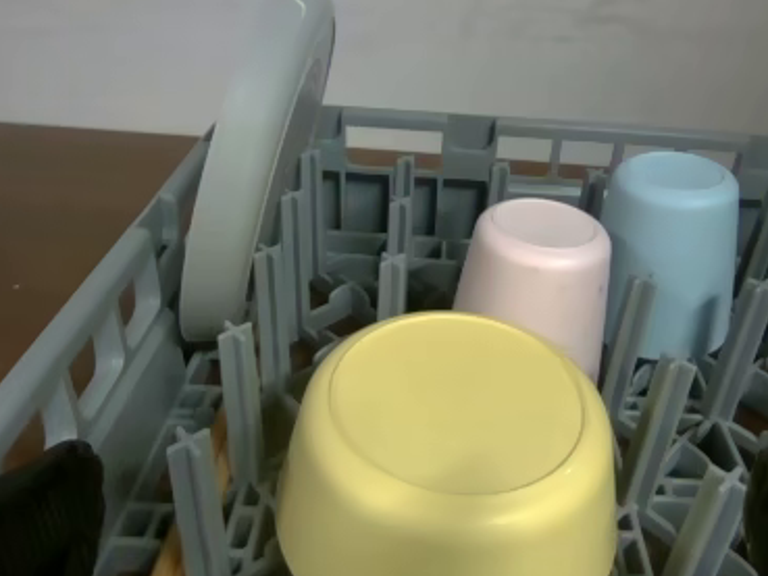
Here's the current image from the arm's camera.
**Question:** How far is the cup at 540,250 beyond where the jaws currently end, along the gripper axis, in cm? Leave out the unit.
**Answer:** 17.0

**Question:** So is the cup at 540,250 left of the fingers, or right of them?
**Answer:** right

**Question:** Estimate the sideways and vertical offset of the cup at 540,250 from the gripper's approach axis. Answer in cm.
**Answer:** 4.6 to the right; 4.8 down

